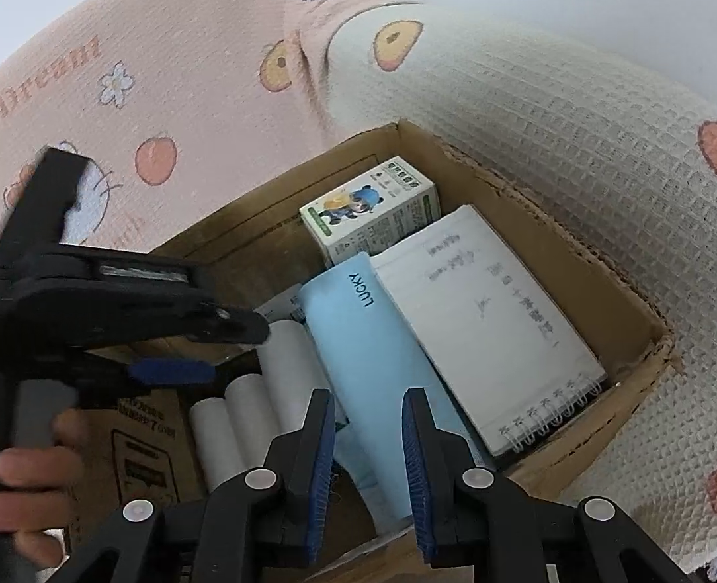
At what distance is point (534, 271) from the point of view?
0.208 metres

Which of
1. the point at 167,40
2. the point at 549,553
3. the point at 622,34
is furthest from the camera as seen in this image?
the point at 167,40

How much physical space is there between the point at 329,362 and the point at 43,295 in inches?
6.21

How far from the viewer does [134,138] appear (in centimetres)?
46.8

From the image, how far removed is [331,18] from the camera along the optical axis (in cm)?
36.8

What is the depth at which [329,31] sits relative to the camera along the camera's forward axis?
366 millimetres

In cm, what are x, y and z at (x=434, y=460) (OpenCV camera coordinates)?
(1.7, 3.7, 8.4)

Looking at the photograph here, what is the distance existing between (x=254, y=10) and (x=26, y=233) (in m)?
0.461

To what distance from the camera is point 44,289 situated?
0.116m

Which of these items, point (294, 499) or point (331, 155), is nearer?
point (294, 499)

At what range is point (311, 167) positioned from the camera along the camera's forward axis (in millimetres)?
282

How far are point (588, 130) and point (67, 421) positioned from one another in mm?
279

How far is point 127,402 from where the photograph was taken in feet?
0.852

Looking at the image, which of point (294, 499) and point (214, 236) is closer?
point (294, 499)

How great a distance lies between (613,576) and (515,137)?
218 mm

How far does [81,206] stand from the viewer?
476 mm

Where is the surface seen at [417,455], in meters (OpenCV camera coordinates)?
(0.014, 0.039, 0.090)

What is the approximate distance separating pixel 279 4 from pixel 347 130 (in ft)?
0.698

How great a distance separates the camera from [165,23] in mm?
403

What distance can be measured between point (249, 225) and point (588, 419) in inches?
9.67

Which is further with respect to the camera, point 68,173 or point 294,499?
point 68,173

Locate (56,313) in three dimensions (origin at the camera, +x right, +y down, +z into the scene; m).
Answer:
(-0.114, 0.008, 0.123)

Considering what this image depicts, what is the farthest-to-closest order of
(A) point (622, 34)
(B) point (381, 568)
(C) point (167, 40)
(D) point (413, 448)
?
(C) point (167, 40) > (A) point (622, 34) > (B) point (381, 568) > (D) point (413, 448)
